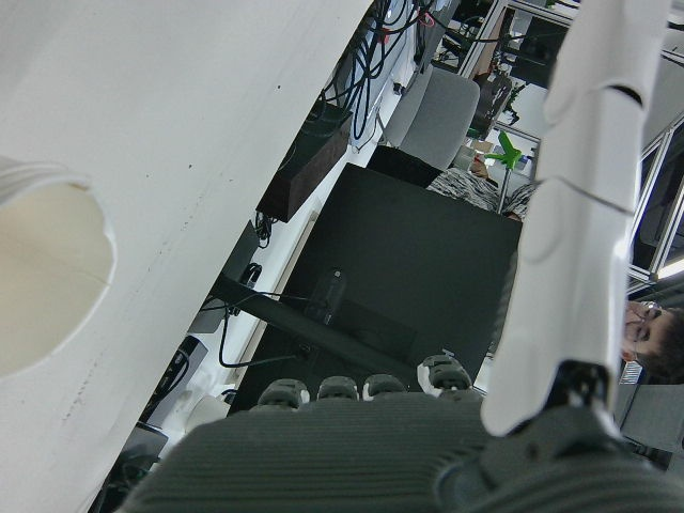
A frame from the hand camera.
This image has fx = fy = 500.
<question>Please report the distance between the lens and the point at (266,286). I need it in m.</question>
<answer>1.001 meters</answer>
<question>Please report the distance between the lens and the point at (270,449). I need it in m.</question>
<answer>0.094 meters</answer>
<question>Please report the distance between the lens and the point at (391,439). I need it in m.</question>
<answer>0.094 meters</answer>
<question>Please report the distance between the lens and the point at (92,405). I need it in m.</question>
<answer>0.454 meters</answer>
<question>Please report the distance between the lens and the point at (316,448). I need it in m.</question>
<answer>0.093 meters</answer>
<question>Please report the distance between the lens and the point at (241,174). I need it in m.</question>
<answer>0.532 meters</answer>
